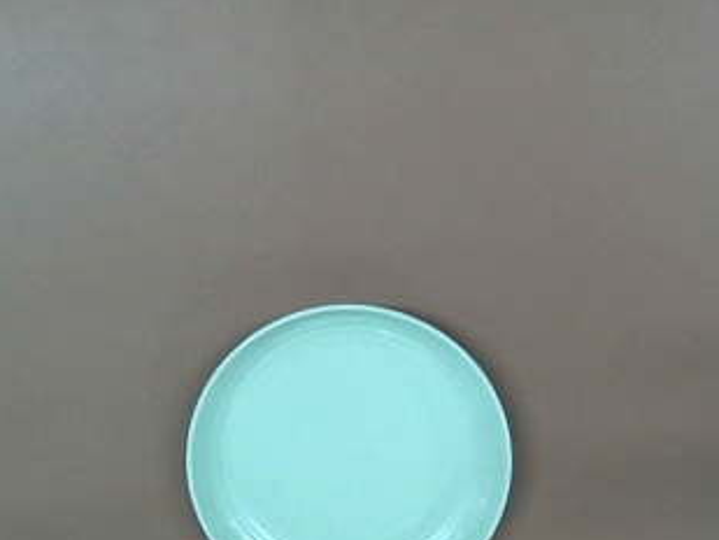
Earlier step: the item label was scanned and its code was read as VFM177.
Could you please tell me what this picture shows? The picture shows an empty, round, light turquoise plate on a plain brownish-grey surface.
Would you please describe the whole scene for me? A round, pale turquoise plate with a raised rim sits on a plain brownish-grey surface, partly cut off by the bottom edge of the picture. The plate is empty and slightly shiny, and the rest of the surface is bare.
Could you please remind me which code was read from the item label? The code was VFM177.
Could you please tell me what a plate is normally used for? It is normally used for serving or holding food.
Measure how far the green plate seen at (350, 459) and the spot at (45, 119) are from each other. 11.0in
